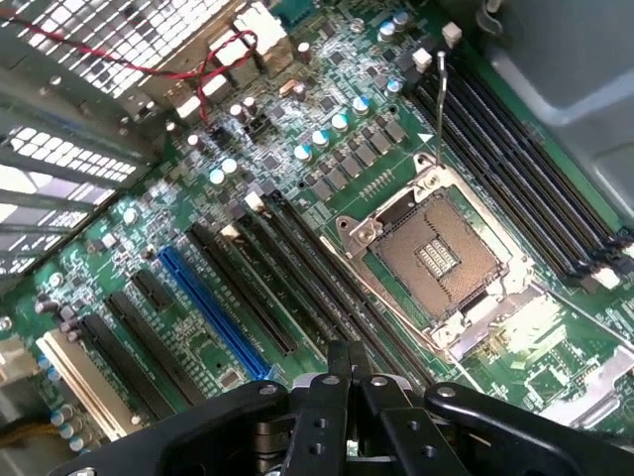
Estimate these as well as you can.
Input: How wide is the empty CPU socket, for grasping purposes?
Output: About 1.9 in.
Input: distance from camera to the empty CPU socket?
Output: About 8.5 in.
